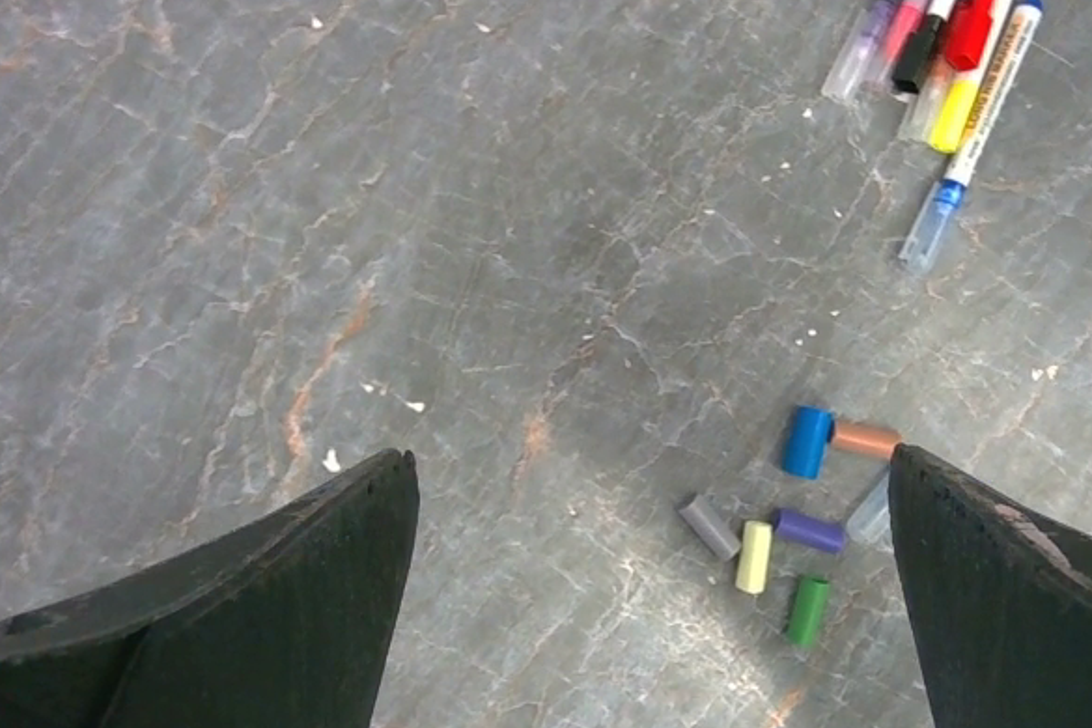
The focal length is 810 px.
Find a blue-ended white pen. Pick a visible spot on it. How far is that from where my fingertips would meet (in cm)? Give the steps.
Where the fingertips would meet: pixel (649, 463), depth ~ 14.9 cm
Blue-ended white pen: pixel (941, 202), depth ~ 36.0 cm
Ahead = object depth - fingertip depth = 36.0 - 14.9 = 21.1 cm
Right of the fingertips ~ 12.8 cm
Down from the fingertips ~ -9.0 cm
Straight-line distance = sqrt(ahead**2 + right**2 + down**2) = sqrt(21.1**2 + 12.8**2 + (-9.0)**2) = 26.3 cm
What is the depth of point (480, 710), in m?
0.370
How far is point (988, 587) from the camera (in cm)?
10.3
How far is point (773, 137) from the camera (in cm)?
37.1
